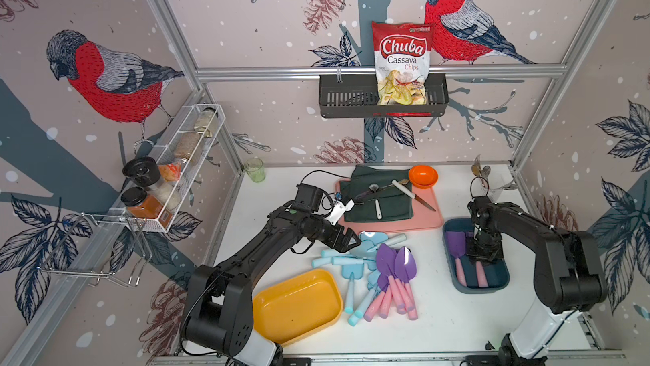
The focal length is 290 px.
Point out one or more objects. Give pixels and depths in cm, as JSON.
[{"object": "white wire spice rack", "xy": [167, 170], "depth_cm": 69.6}, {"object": "white handled small spoon", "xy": [379, 215], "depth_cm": 105.7}, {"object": "orange bowl", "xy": [420, 176], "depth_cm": 112.9}, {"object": "white handled knife", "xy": [406, 191], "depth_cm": 112.0}, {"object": "clear cup with utensils", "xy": [483, 172], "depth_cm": 102.9}, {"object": "dark green cloth", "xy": [386, 193], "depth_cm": 112.6}]
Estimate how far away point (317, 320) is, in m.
0.828
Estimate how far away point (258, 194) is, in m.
1.155
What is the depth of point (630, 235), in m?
0.749
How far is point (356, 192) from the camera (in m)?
1.123
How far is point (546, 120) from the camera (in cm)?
106.7
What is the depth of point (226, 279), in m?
0.469
